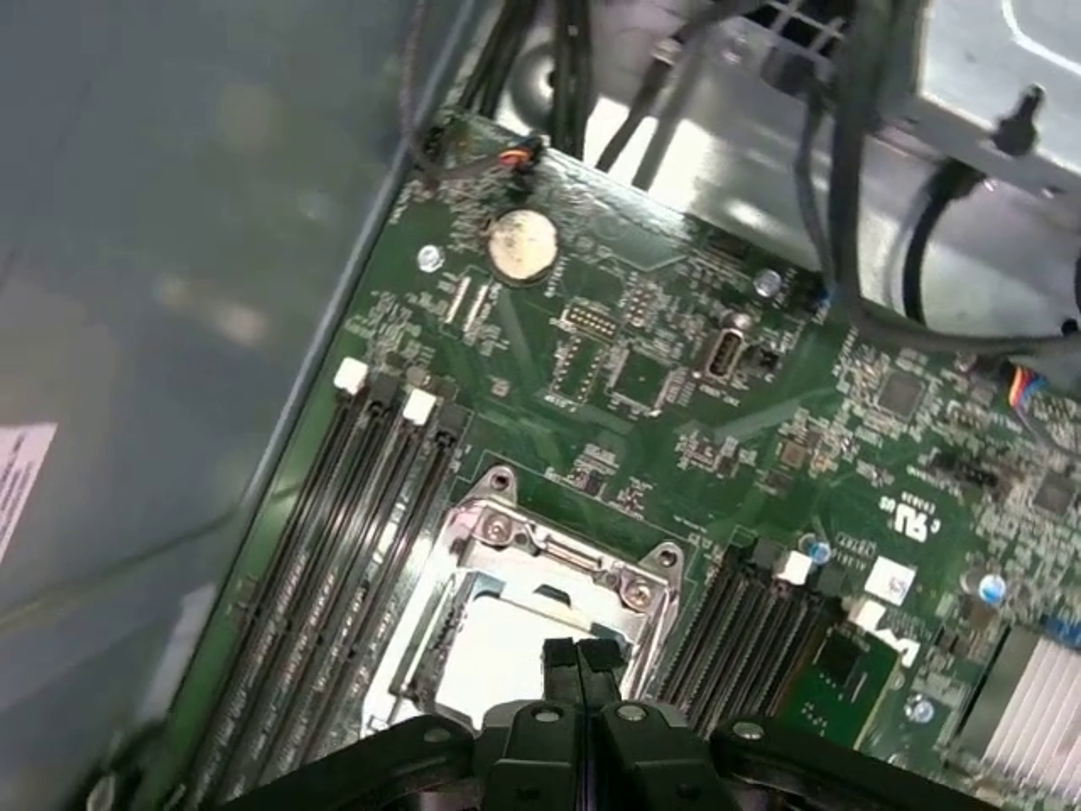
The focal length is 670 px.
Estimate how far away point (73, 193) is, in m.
0.08
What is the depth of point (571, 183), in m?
0.20
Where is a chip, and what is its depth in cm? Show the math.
Location: (899, 397)
Endpoints: (891, 413), (910, 375)
Size in the image = √((910 - 891)² + (413 - 375)²) = 42 px
Physical size ≈ 1.3 cm
Distance = focal length × physical size / size in the image = 670 × 1.3 / 42 = 20.7 cm
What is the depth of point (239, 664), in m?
0.20
